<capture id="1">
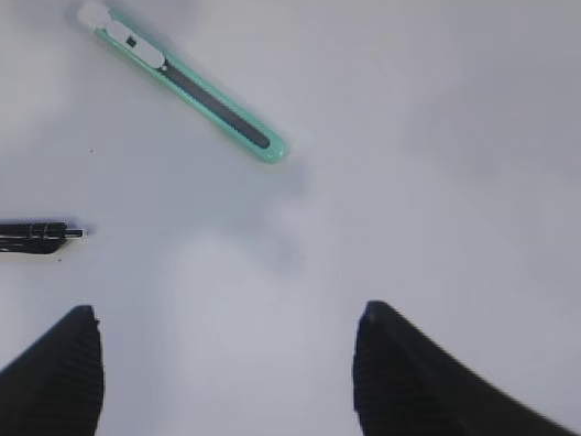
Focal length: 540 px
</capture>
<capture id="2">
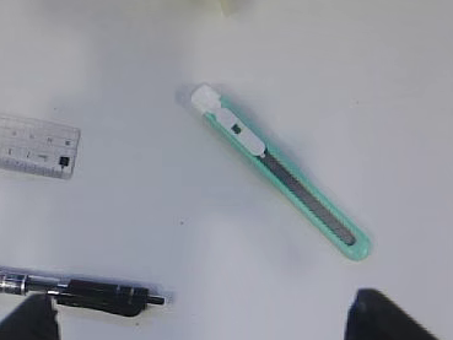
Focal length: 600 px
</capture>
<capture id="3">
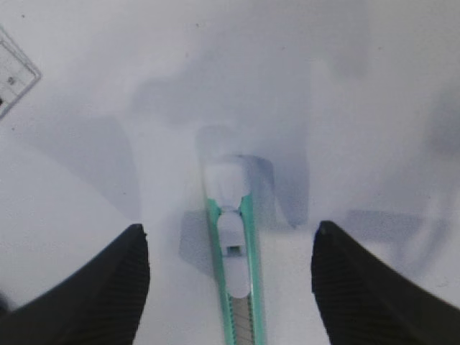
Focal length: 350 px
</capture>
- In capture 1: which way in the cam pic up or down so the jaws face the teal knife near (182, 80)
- Up.
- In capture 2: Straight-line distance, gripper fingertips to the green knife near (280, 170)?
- Roughly 212 millimetres.
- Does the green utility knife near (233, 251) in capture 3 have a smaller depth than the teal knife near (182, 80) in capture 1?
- Yes.
